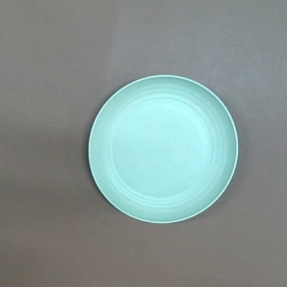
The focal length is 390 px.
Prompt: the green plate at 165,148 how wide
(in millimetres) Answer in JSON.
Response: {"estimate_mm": 224}

